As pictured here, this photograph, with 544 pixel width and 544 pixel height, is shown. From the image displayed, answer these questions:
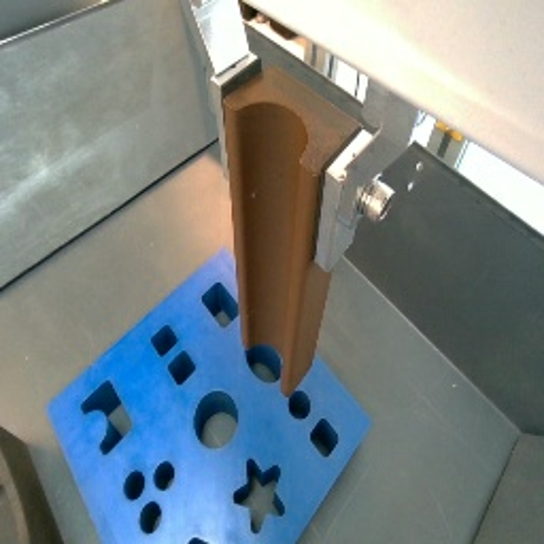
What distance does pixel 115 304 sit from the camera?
43.3 centimetres

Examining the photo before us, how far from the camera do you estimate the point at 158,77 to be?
53.7 centimetres

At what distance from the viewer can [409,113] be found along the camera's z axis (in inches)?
3.63

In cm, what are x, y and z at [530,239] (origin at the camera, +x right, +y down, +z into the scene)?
(23.6, -2.2, 29.4)

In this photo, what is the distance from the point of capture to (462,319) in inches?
14.78

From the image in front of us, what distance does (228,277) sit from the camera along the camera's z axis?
395 millimetres

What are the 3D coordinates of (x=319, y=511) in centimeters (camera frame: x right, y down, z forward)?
(5.4, 18.1, 33.1)

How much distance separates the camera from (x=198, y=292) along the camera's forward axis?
1.263ft

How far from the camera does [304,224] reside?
0.397 feet

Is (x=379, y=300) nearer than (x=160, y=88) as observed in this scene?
Yes

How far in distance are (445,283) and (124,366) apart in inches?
14.06

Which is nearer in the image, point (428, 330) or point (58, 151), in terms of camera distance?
point (428, 330)

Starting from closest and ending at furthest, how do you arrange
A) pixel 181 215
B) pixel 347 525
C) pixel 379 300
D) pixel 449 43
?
pixel 449 43
pixel 347 525
pixel 379 300
pixel 181 215

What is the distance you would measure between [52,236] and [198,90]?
0.956 ft

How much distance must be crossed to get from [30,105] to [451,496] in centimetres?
63.3

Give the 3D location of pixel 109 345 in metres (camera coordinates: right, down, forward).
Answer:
(-0.193, 0.068, 0.407)

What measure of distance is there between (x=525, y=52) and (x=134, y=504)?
33.0 cm

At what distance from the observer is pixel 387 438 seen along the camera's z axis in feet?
1.194

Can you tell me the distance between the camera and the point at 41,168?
0.460 m

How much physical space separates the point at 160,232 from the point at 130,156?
10.9cm

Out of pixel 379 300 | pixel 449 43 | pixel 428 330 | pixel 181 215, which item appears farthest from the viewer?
pixel 181 215

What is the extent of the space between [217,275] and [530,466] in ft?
1.169
